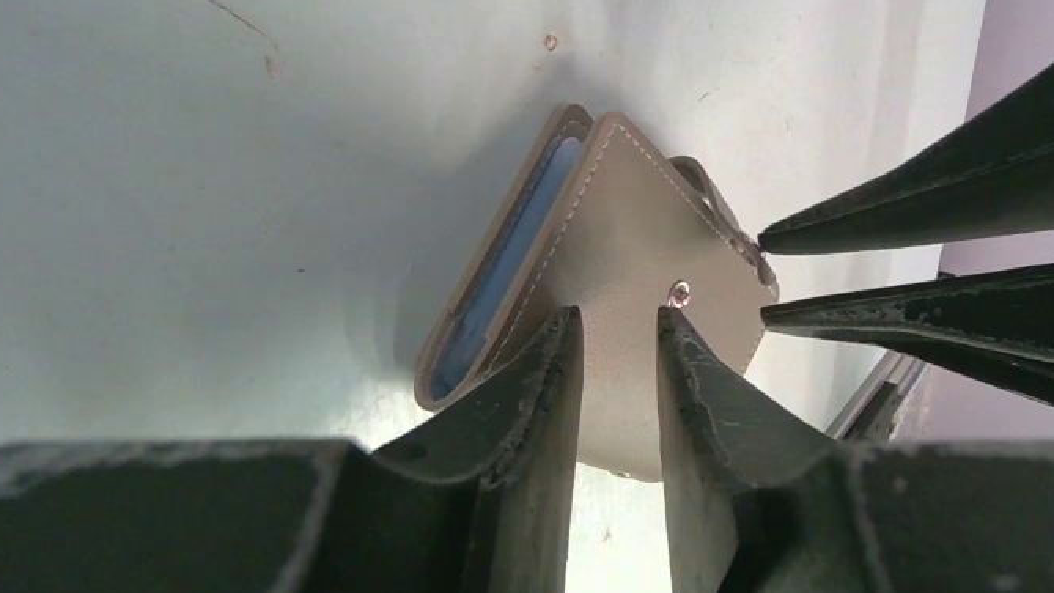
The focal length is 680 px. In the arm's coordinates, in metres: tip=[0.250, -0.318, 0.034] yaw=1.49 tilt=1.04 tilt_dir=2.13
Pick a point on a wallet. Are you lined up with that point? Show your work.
Wallet: at (617, 241)
Going straight down, the gripper lands at: (521, 290)
Error right in the picture ≈ 0.011 m
Error up in the picture ≈ 0.014 m
Picture right, in the arm's axes = (cos(yaw), sin(yaw)) = (cos(1.49), sin(1.49)) = (0.081, 0.997)
Picture up, in the arm's axes = (-sin(yaw), cos(yaw)) = (-0.997, 0.081)
Move = error right × picture right + error up × picture up = 0.011 × (0.081, 0.997) + 0.014 × (-0.997, 0.081) = (-0.013, 0.012) m
Target = tip + move = (0.250, -0.318) + (-0.013, 0.012) = (0.237, -0.306) m
Distance to move = √((-0.013)² + 0.012²) = 0.018 m
Lined up (within 0.02 m)? 0.018 < 0.02, so yes
